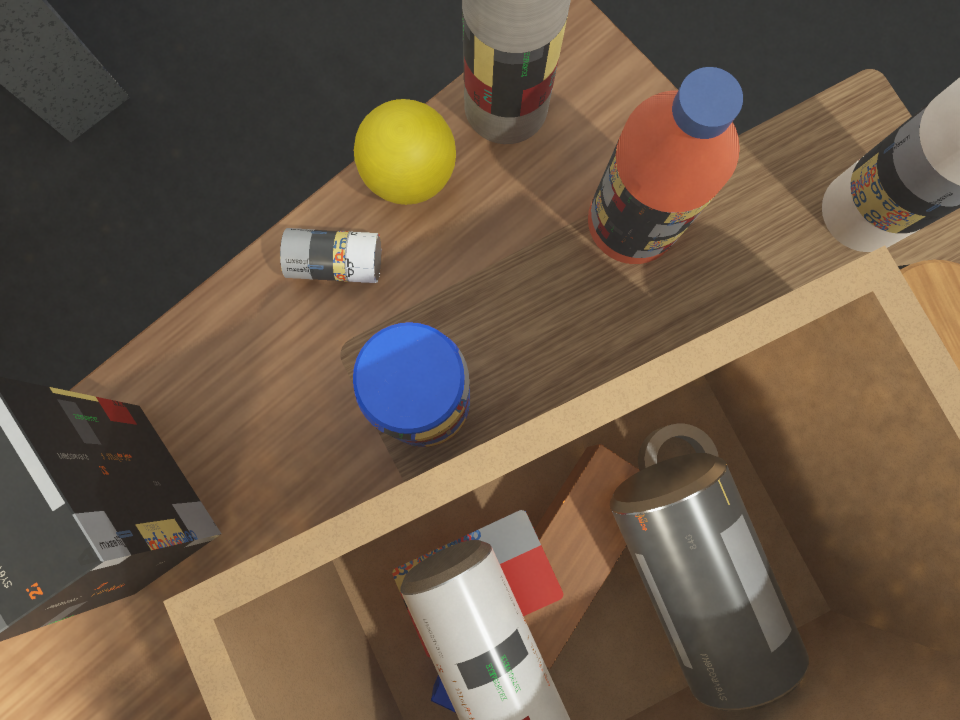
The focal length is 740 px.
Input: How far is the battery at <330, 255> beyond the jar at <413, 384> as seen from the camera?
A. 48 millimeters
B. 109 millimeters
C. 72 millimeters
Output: B.
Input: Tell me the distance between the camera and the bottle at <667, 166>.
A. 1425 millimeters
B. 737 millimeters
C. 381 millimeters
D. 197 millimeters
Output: C.
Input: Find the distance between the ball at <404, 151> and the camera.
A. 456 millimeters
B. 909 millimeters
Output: A.
